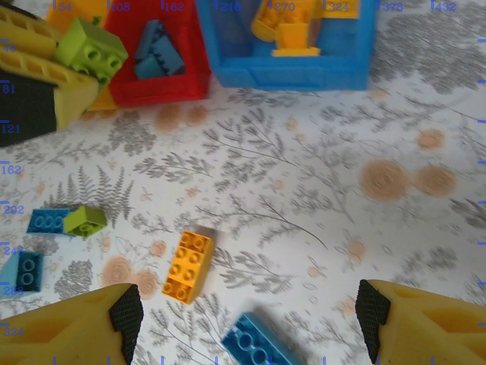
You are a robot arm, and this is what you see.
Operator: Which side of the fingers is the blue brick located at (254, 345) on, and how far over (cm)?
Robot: 0.7 cm to the right, roughly.
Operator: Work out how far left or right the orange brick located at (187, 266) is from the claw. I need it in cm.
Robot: Estimate: 5.4 cm to the left.
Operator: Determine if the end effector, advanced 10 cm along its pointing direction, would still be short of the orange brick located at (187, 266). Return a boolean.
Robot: True
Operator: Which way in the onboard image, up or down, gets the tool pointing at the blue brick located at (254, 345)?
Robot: Move the hand down.
